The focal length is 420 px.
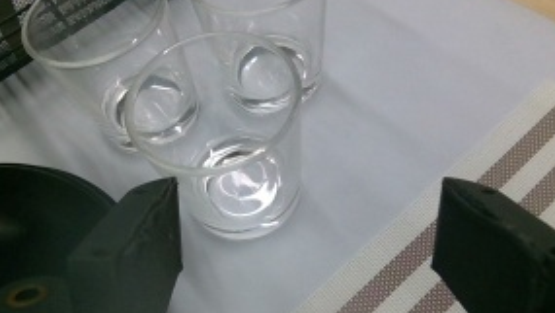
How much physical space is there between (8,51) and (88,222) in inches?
5.75

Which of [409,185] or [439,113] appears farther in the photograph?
[439,113]

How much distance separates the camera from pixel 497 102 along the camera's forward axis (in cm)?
25.7

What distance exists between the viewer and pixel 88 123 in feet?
0.93

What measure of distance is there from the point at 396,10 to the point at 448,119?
100 millimetres

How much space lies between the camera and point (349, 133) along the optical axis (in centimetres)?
25.7

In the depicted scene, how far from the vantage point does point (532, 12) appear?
0.29 m

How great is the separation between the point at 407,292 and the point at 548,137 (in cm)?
12.4

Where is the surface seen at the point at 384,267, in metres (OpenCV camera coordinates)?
(0.054, 0.056, 0.211)

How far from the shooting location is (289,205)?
222mm

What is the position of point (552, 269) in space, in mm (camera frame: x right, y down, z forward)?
(43, 18, 66)

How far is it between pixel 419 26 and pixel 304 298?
0.20 meters

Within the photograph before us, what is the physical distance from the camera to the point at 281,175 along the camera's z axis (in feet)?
0.61

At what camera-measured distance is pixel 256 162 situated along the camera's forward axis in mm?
162

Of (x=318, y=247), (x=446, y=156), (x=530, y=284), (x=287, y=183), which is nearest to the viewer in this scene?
(x=530, y=284)

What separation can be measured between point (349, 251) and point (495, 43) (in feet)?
0.57

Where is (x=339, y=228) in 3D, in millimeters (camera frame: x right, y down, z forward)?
(33, 39, 225)

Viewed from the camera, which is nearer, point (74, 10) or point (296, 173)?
point (296, 173)

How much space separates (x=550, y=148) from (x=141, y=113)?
219 mm

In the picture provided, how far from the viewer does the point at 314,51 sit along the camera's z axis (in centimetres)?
24.6

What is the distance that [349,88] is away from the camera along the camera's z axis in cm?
27.5

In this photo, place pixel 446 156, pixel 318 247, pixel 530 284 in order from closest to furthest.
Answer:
pixel 530 284 → pixel 318 247 → pixel 446 156

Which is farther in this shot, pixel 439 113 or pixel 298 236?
pixel 439 113
